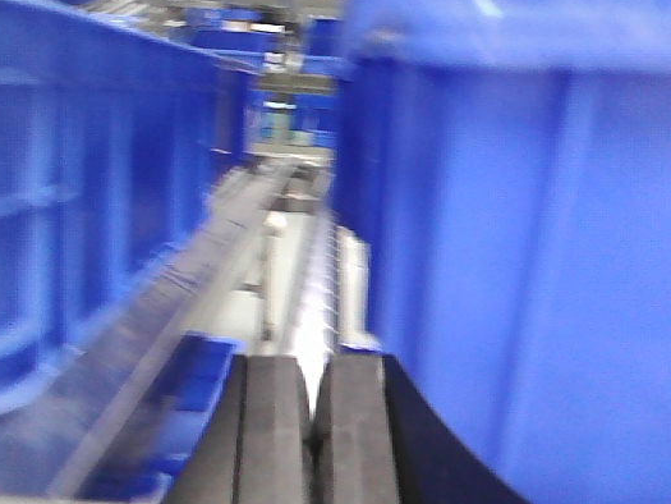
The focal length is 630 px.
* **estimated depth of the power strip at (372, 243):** No power strip visible
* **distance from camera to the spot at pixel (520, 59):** 17.9 centimetres
